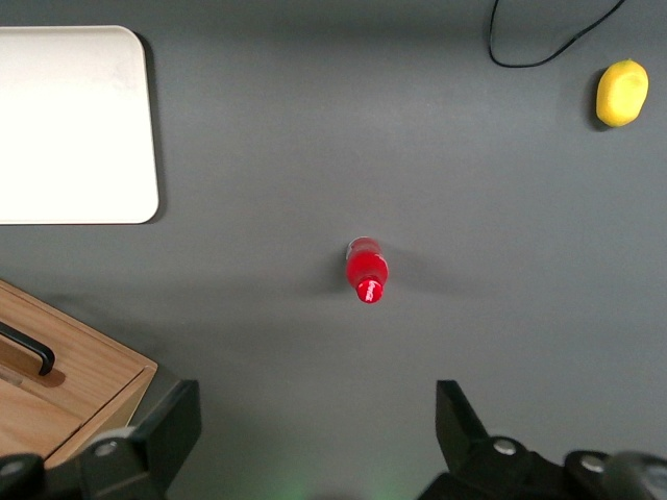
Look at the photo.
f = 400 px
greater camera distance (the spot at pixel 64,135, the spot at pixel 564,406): spot at pixel 564,406
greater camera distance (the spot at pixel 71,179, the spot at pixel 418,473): spot at pixel 418,473
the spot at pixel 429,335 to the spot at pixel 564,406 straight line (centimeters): 26.2
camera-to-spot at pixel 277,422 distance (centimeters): 66.4
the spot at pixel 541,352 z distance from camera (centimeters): 63.9
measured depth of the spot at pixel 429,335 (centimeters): 63.3
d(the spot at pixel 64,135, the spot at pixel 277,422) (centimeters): 54.5
